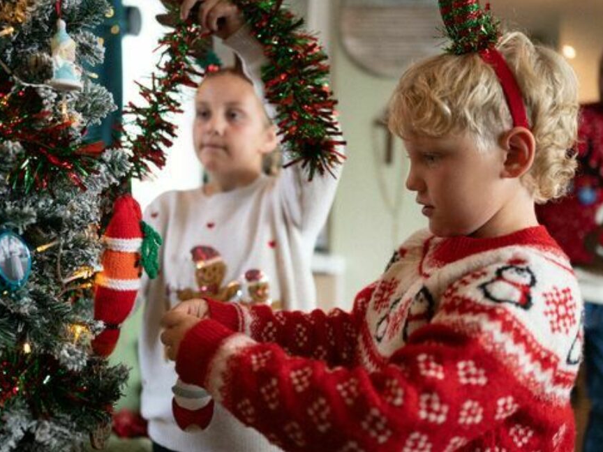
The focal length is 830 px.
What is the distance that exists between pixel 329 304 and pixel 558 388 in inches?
88.6

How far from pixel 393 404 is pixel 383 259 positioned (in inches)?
93.4

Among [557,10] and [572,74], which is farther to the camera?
[557,10]

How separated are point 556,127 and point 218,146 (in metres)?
0.80

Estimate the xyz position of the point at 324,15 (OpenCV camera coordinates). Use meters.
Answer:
(0.09, -0.81, 3.19)

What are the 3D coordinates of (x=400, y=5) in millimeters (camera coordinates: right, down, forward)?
(381, -845, 3189)

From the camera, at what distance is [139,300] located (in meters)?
1.53

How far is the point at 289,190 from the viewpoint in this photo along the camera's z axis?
155 cm

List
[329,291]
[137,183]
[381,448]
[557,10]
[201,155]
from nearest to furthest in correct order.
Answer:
[381,448] < [137,183] < [201,155] < [557,10] < [329,291]

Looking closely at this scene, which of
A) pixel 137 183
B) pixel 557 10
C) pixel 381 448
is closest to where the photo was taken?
pixel 381 448

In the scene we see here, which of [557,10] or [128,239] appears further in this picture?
[557,10]

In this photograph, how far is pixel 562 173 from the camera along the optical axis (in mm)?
1079

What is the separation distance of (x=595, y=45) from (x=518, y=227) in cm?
185

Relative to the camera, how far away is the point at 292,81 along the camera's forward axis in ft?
3.90

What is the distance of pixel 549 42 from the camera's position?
2558mm

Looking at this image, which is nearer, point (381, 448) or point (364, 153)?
point (381, 448)

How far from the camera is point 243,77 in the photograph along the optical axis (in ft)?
5.47

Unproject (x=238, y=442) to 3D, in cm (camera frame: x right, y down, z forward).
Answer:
(-10, 34, 128)

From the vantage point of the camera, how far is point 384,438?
2.75 feet

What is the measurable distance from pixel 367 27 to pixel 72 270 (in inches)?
95.1

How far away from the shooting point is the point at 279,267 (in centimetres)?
155

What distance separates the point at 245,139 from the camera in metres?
1.68

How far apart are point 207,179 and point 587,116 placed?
128 centimetres
